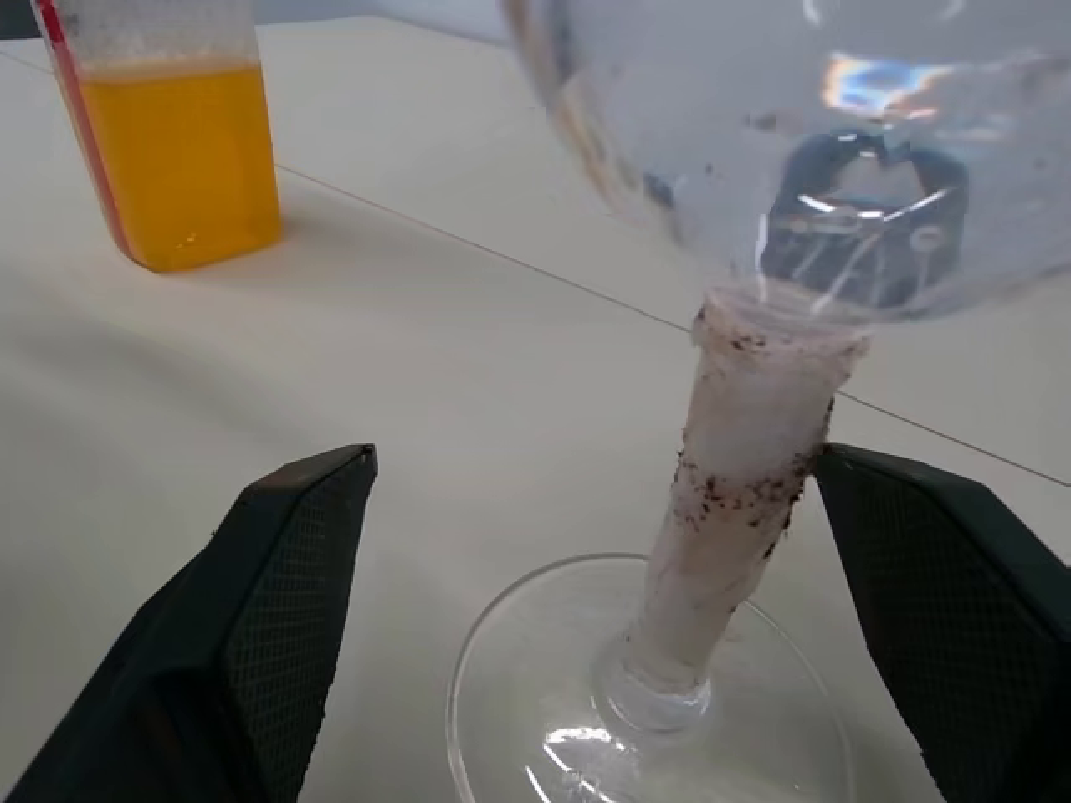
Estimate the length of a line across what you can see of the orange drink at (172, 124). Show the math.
Actual span ≈ 5.9 cm
Endpoints: (77, 140), (267, 109)
Apparent span = √((267 - 77)² + (140 - 109)²) = 193 px
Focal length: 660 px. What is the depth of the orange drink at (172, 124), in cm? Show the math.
Distance = focal length · actual span / apparent span = 660 · 5.9 / 193 = 20.2 cm
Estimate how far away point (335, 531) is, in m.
0.081
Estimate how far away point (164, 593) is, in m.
0.061
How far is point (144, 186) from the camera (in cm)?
20.6
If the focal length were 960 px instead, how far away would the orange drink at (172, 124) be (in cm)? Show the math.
Distance = focal length · actual span / apparent span = 960 · 5.9 / 193 = 29.3 cm
